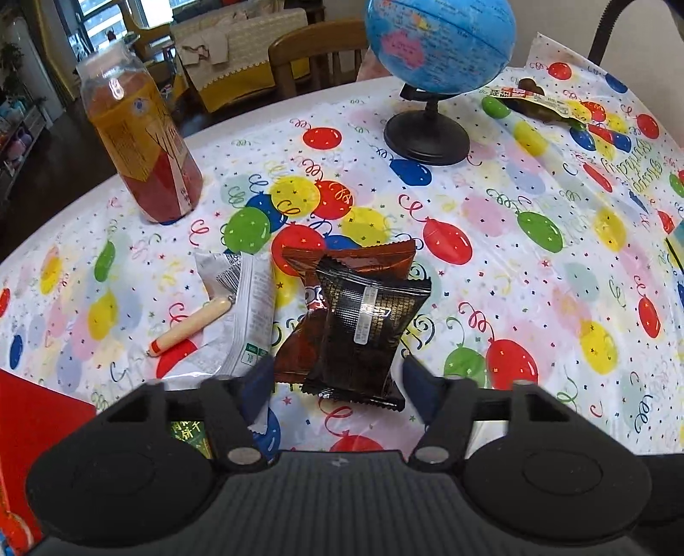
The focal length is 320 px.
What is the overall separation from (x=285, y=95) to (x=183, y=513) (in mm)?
741

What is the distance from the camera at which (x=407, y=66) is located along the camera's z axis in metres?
0.211

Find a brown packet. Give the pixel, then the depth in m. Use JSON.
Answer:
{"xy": [342, 273], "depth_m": 0.154}

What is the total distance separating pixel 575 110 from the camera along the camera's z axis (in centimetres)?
34.2

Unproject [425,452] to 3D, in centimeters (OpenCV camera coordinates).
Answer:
(1.9, 3.6, 6.1)

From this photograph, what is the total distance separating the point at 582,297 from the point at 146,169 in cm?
39.0

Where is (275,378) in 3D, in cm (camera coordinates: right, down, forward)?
(-4.1, 6.1, 20.1)

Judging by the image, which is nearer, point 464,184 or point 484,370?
point 484,370

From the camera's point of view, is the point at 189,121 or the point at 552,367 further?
the point at 189,121

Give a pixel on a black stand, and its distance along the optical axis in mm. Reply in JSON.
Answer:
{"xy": [427, 138], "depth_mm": 303}

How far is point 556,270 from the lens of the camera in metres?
0.231

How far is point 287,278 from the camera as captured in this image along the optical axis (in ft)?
0.800

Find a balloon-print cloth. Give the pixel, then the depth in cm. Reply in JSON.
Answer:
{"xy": [534, 299], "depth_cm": 22.1}

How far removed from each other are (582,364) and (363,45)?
72.6 cm

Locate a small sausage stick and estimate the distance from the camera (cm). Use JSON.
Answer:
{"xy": [192, 327], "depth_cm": 21.8}

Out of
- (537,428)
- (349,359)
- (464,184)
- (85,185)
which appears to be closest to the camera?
(537,428)

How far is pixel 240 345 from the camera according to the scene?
0.181m

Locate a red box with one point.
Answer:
[30,449]

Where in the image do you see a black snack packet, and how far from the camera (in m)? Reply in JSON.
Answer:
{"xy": [367, 334], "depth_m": 0.144}

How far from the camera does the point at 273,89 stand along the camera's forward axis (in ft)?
5.131

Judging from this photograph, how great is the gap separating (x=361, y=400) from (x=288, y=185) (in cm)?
21.5

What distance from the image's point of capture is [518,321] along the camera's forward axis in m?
0.214

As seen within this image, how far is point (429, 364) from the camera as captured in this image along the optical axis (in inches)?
8.08
